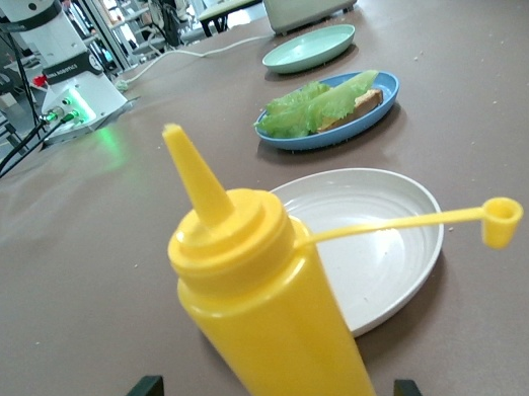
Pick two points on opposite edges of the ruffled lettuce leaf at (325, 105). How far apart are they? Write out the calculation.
Real span ≈ 14.5 cm
Edges: (258, 127), (366, 92)
Apparent span = √((366 − 258)² + (127 − 92)²) = 114 px
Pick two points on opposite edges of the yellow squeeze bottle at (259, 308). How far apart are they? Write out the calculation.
Real span ≈ 4.2 cm
Edges: (213, 344), (321, 261)
Apparent span = √((321 − 213)² + (344 − 261)²) = 136 px
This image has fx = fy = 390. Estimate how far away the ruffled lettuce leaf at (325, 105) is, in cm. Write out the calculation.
Depth = focal length × real span ÷ apparent span = 390 × 14.5 ÷ 114 = 49.6 cm
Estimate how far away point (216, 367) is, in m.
0.27
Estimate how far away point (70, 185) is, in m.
0.68
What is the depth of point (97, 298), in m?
0.39
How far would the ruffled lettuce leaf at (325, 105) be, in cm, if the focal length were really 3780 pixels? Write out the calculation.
Depth = focal length × real span ÷ apparent span = 3780 × 14.5 ÷ 114 = 480.8 cm
